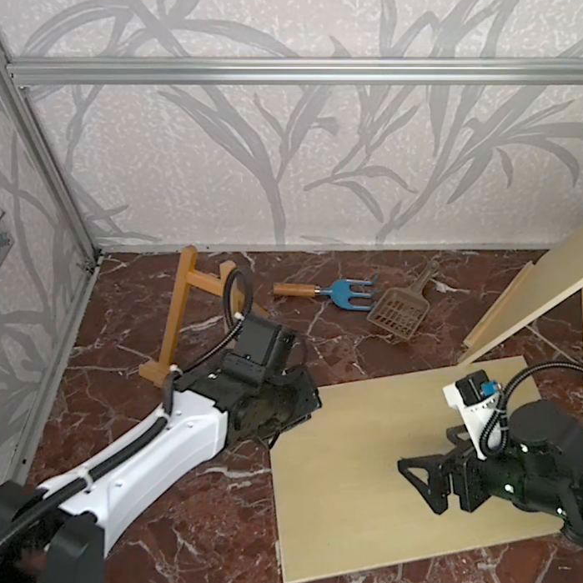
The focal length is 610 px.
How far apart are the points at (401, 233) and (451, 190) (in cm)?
13.9
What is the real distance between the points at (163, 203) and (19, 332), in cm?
34.6
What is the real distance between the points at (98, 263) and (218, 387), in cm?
73.8
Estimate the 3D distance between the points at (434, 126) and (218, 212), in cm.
44.9
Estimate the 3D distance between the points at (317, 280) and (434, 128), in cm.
35.4
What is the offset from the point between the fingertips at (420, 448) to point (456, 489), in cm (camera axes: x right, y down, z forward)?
3.1, 2.5, -8.7
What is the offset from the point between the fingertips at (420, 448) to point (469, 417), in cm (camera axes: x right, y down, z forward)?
4.7, -5.4, -8.0
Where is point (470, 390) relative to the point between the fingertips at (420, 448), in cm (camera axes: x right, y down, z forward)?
4.5, -8.6, -9.6
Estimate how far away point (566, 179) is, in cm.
115.4
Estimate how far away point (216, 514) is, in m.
0.892
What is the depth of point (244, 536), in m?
0.874
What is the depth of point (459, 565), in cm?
84.7
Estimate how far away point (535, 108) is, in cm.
104.3
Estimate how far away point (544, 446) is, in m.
0.582
